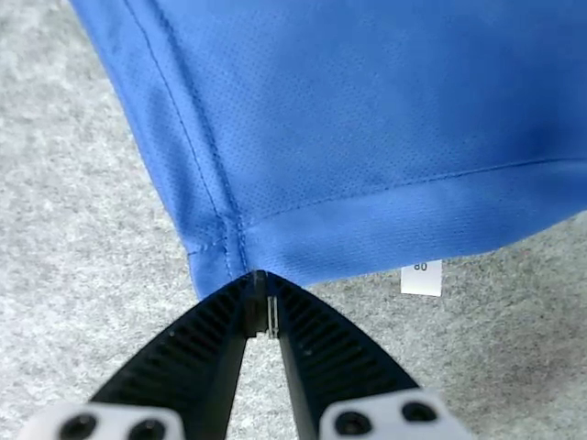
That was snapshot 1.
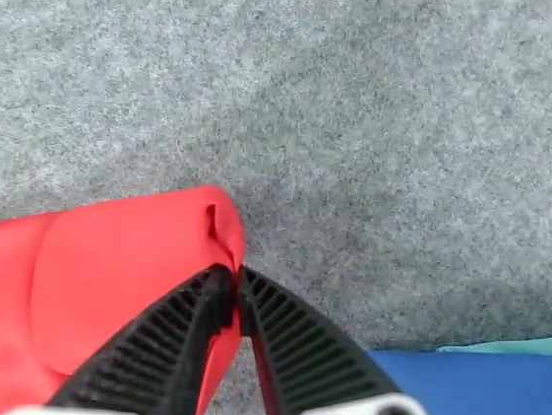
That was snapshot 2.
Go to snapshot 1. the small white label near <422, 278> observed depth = 0.158 metres.
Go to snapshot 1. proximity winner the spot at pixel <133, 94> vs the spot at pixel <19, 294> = The spot at pixel <133, 94>.
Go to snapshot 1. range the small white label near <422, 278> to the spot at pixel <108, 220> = 0.116 metres.
